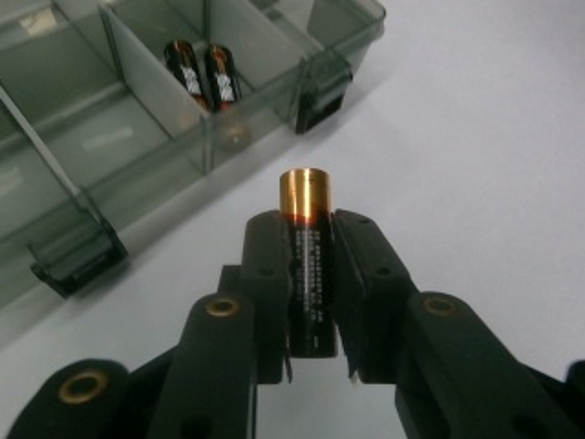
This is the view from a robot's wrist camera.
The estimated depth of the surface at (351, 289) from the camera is 8 centimetres.
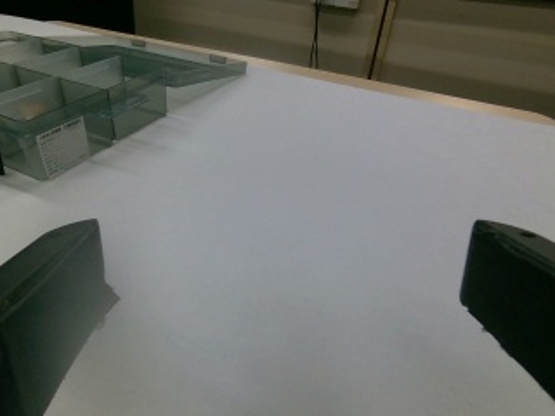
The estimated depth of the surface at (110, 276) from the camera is 17 centimetres.
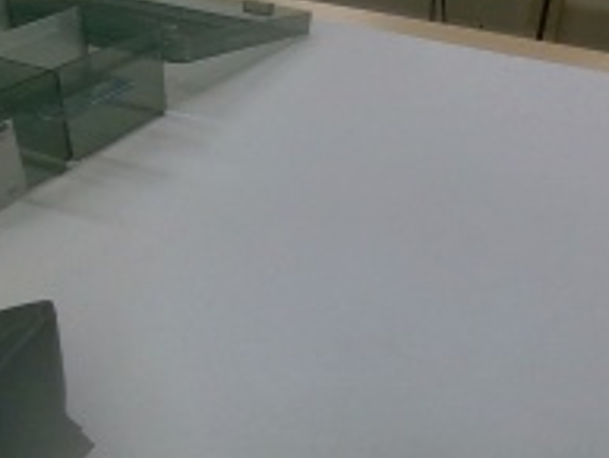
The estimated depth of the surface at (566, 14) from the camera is 144 centimetres.
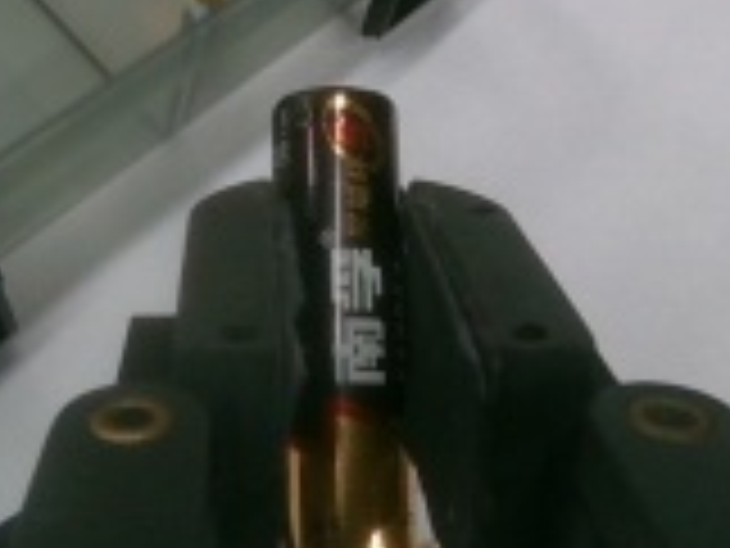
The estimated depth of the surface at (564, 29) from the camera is 22 centimetres.
